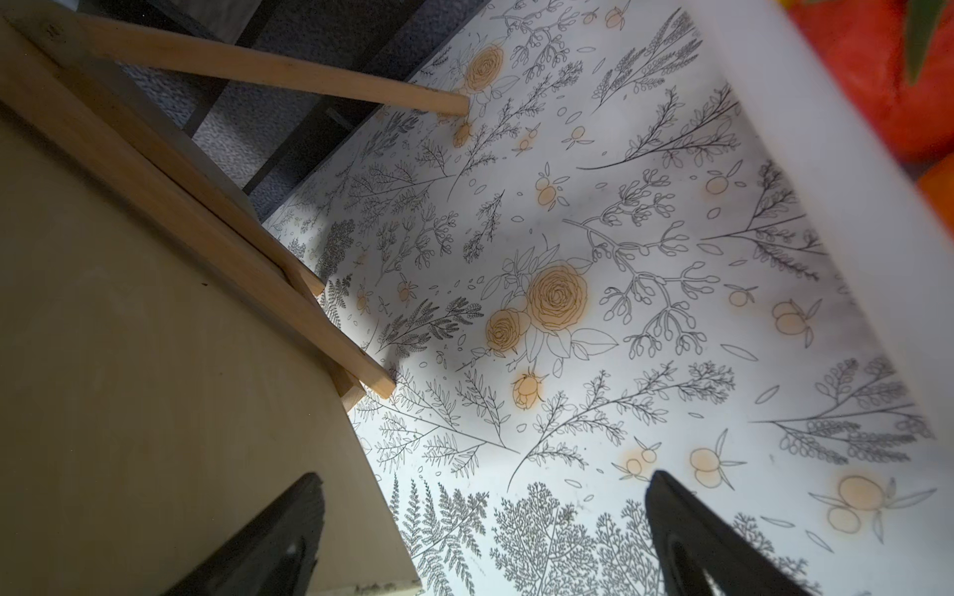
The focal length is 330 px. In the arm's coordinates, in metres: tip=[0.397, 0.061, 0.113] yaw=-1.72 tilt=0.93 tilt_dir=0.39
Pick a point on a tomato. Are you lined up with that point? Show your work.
Tomato: pixel (852, 32)
Where the gripper would land, going straight down: (594, 455)
Error right in the image ≈ 0.106 m
Error up in the image ≈ 0.117 m
Image right, in the arm's axes = (cos(yaw), sin(yaw)) = (cos(-1.72), sin(-1.72)) = (-0.149, -0.989)
Image up, in the arm's axes = (-sin(yaw), cos(yaw)) = (0.989, -0.149)
Move = error right × image right + error up × image up = 0.106 × (-0.149, -0.989) + 0.117 × (0.989, -0.149) = (0.100, -0.122) m
New position = tip + move = (0.397, 0.061) + (0.100, -0.122) = (0.497, -0.061) m
Distance to move = √(0.100² + (-0.122)²) = 0.158 m
Lined up (within 0.02 m)? 0.158 ≥ 0.02, so no
